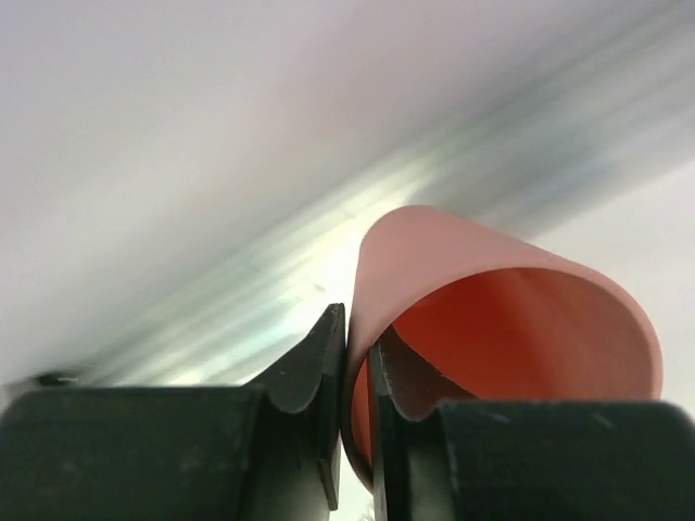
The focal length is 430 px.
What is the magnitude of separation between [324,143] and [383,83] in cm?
4.3

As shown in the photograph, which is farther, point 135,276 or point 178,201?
point 135,276

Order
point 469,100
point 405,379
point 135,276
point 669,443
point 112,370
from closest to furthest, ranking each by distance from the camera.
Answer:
point 669,443 < point 405,379 < point 469,100 < point 135,276 < point 112,370

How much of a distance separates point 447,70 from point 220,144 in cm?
11.4

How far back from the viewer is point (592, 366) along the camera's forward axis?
0.427ft

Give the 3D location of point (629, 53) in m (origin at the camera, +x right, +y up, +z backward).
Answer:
(0.140, 0.105, -0.213)

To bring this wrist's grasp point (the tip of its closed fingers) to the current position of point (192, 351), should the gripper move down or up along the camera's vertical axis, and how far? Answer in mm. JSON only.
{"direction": "down", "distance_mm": 46}

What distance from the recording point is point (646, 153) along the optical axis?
20.9 cm

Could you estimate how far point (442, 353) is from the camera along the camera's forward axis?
0.599 ft

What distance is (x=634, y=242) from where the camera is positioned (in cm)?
21.5

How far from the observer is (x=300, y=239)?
0.889 ft

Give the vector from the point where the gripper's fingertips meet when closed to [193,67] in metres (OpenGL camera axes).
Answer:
(-0.058, 0.088, -0.001)

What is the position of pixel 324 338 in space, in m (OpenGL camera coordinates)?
(-0.007, -0.020, -0.109)

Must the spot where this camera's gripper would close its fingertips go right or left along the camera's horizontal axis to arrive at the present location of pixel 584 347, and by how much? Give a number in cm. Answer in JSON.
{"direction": "right", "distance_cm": 7.2}

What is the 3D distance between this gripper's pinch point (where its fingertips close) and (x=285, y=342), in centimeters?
14.1

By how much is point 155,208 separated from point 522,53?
8.06 inches

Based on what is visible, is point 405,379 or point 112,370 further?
point 112,370

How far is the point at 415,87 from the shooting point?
207 mm

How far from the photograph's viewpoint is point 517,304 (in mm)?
165

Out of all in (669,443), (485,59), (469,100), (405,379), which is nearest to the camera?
(669,443)

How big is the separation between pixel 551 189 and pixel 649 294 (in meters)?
0.073

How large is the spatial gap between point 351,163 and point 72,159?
5.34 inches

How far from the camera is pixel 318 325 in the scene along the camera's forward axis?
121 mm

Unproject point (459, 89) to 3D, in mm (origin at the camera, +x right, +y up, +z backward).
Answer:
(56, 91, -223)

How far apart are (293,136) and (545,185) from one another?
0.440 ft

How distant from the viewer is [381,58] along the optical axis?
17.8 cm

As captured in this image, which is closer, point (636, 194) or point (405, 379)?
point (405, 379)
